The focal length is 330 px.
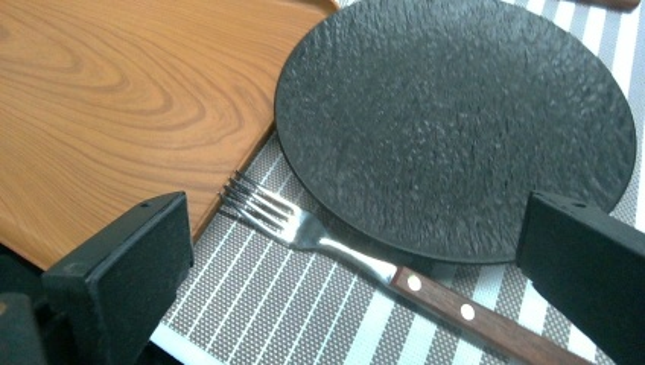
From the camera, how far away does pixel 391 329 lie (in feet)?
0.547

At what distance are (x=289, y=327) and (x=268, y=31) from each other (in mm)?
224

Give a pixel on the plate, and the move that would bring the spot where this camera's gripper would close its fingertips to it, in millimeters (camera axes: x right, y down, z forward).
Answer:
[457, 120], offset (77, -45, 98)

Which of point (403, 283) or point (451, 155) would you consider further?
point (451, 155)

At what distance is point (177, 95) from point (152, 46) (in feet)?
0.205

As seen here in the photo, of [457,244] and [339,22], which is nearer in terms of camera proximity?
[457,244]

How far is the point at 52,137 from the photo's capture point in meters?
0.229

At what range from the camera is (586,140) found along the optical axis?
0.191 meters

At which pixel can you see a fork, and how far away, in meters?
(365, 257), 0.178 meters

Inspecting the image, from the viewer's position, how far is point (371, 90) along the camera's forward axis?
22.3 centimetres

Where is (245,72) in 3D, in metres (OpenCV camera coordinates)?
(-0.058, -0.083, 0.249)

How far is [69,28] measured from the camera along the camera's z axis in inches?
11.16

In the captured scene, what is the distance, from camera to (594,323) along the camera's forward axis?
2.81 inches

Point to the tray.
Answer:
(107, 98)

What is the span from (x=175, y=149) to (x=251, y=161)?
2.11 inches

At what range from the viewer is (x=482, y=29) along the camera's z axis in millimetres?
237

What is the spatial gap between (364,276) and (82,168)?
19.4cm

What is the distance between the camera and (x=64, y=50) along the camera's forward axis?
0.886 feet

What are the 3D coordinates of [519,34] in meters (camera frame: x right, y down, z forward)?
(0.139, -0.104, 0.231)

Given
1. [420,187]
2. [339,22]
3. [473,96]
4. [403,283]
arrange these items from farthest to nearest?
[339,22], [473,96], [420,187], [403,283]
